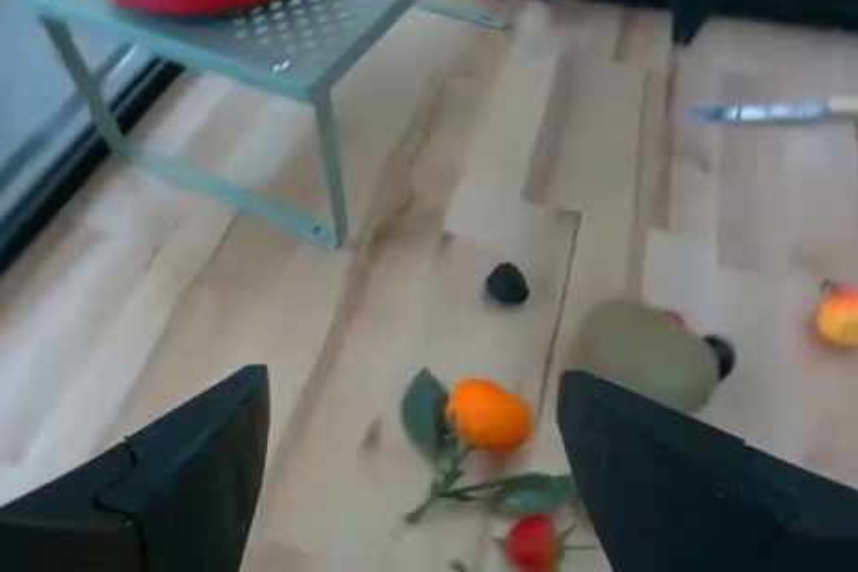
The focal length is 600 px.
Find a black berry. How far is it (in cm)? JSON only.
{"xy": [507, 288], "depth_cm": 36.1}
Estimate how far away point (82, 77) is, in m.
0.41
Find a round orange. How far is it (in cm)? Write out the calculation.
Pixel: (491, 418)
Endpoints: (449, 397), (528, 436)
Size in the image = √((528 - 449)² + (436 - 397)²) = 88 px
Physical size ≈ 4.2 cm
Distance from the camera = focal length × physical size / size in the image = 600 × 4.2 / 88 = 28.6 cm
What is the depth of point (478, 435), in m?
0.29
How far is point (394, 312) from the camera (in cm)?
37.2
